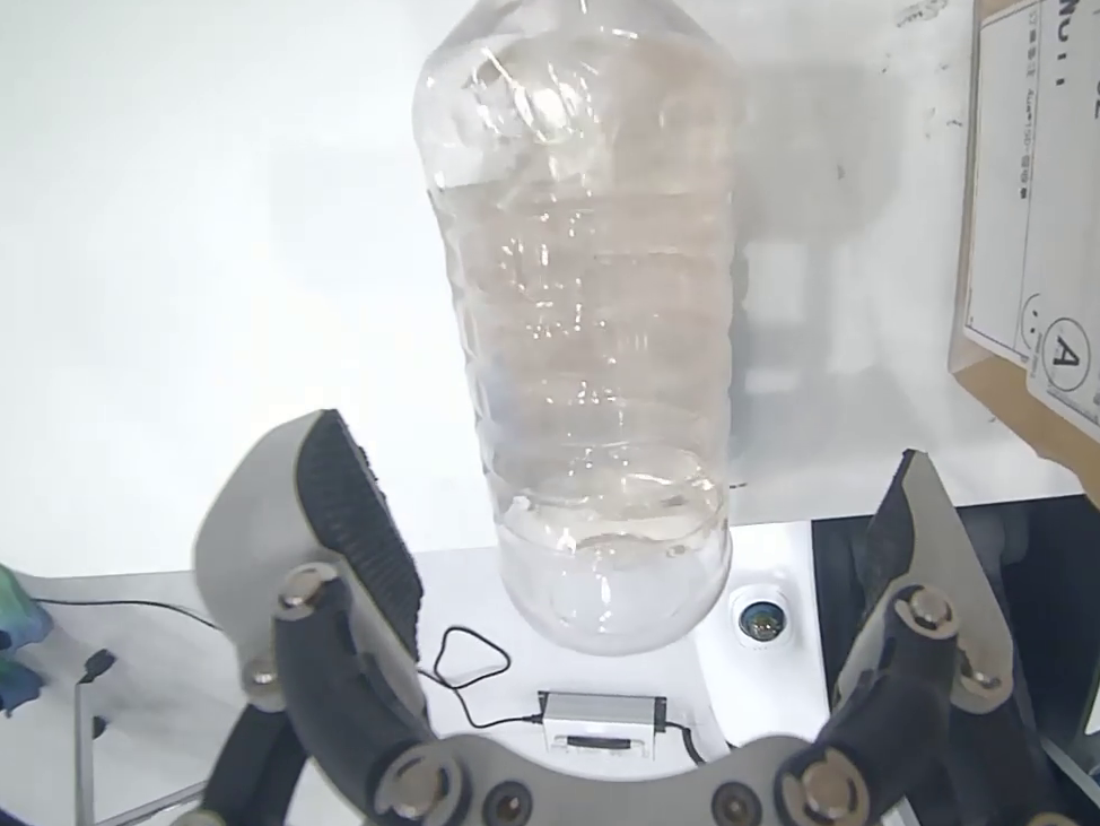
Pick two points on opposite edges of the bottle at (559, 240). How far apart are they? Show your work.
Real size ≈ 6.0 cm
Edge pixels: (444, 240), (731, 240)
Size in the image = 731 - 444 = 287 px
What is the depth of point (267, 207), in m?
0.15
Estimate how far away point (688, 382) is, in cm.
12.0
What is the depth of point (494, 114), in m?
0.09
